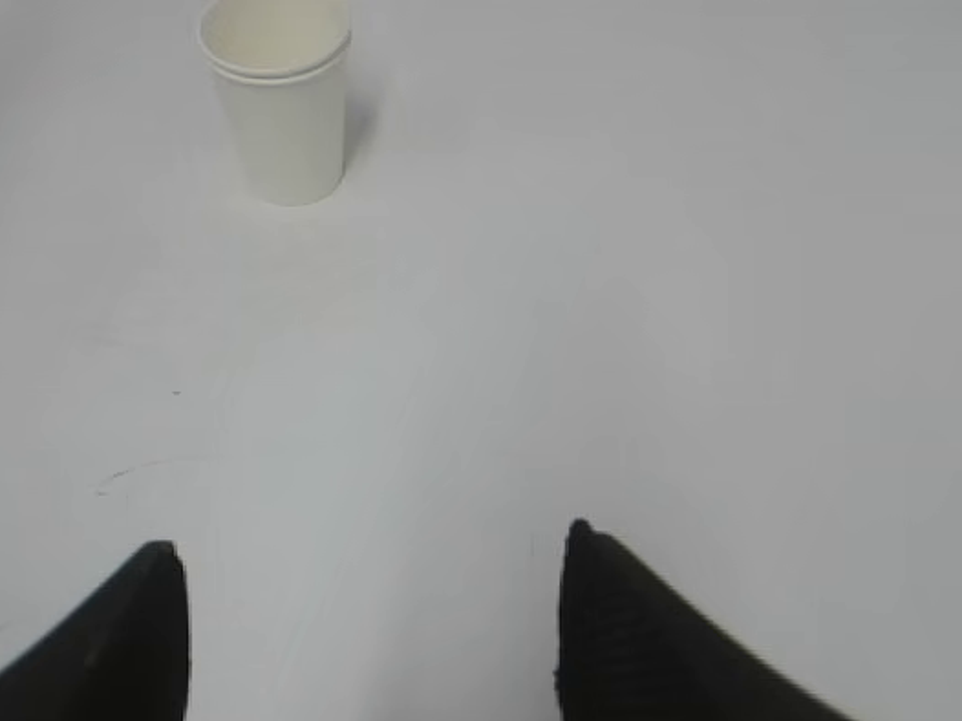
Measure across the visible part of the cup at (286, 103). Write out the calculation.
Physical size: about 6.0 cm
Edges: (222, 103), (344, 103)
Size in pixels = 344 - 222 = 122 px
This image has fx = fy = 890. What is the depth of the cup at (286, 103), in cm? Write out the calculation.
Depth = focal length * physical size / size in pixels = 890 * 6.0 / 122 = 43.8 cm
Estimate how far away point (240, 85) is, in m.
0.41
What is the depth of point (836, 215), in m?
0.46
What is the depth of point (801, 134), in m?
0.50
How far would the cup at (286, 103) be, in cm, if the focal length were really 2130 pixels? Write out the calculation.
Depth = focal length * physical size / size in pixels = 2130 * 6.0 / 122 = 104.8 cm
